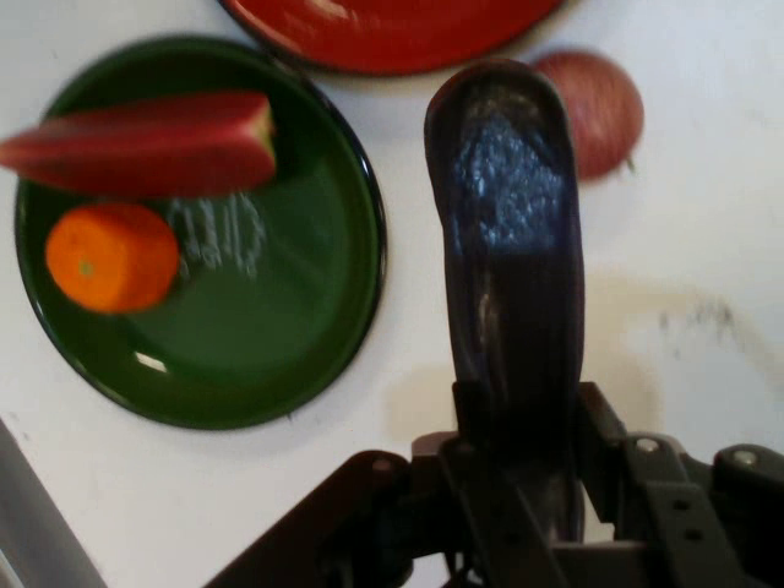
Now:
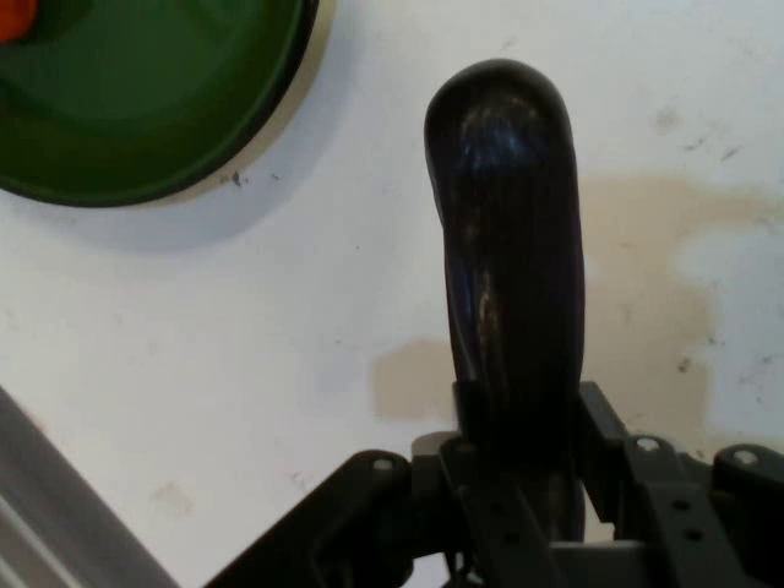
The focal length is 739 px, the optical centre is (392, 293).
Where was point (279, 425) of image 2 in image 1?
out of view
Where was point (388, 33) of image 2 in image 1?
[412, 341]
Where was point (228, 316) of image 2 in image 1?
[265, 512]
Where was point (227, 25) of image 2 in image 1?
[301, 317]
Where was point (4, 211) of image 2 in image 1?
[108, 409]
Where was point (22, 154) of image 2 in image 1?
[138, 381]
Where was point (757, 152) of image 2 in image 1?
hidden
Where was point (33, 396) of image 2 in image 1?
[98, 549]
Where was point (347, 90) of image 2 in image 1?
[378, 371]
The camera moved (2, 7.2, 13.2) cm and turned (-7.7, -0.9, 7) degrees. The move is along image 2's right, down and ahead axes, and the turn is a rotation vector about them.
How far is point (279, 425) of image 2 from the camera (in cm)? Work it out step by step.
Match in image 1: out of view, so can't triangulate
Estimated depth ≈ 37.2 cm
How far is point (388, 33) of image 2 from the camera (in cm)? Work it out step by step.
Match in image 1: (412, 341)
Lens distortion: small
Without the rotation = (412, 341) rotated by (7.7, 0.9, -7) degrees = (423, 238)
Parallax in y = 238 - 33 = 205 px
Pixels from centre = 238 - 293 = -55 px
Depth = (focal length * move down - pixels from centre * move ahead) / parallax = (739 * 7.2 - (-55) * 13.2) / 205 = (5320.8 - (-726)) / 205 = 6046.8 / 205 = 29.5 cm
